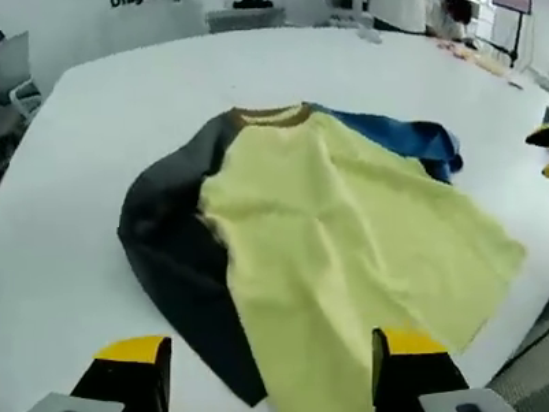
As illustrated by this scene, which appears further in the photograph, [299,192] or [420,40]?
[420,40]

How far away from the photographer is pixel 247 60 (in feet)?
1.942

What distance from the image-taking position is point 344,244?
25.8 centimetres

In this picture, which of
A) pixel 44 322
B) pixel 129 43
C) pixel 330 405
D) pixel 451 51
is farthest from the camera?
pixel 129 43

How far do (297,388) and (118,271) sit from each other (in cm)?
19.4

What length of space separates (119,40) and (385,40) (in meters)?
0.987

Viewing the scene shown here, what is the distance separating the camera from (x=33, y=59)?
131.6 cm

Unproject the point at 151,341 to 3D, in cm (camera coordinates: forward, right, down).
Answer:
(9.2, -4.5, 5.0)

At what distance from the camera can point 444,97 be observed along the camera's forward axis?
1.536 ft

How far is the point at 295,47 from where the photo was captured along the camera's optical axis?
65.3 centimetres

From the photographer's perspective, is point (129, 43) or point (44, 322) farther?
point (129, 43)

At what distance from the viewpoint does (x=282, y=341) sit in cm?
20.2

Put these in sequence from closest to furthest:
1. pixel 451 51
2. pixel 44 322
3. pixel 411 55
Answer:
pixel 44 322 < pixel 411 55 < pixel 451 51

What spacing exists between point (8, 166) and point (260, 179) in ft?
1.720

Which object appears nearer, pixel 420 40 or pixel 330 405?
pixel 330 405

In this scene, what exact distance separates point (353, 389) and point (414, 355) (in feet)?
0.399

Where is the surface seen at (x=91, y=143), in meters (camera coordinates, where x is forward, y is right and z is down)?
(0.408, -0.305, -0.106)

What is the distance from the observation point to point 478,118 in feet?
1.385

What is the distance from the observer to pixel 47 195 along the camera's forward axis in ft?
1.075

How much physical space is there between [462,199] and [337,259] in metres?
0.180

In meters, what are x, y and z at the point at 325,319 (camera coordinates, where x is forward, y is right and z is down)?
(0.208, 0.039, 0.086)

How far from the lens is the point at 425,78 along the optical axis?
529mm

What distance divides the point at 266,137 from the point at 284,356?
265 millimetres
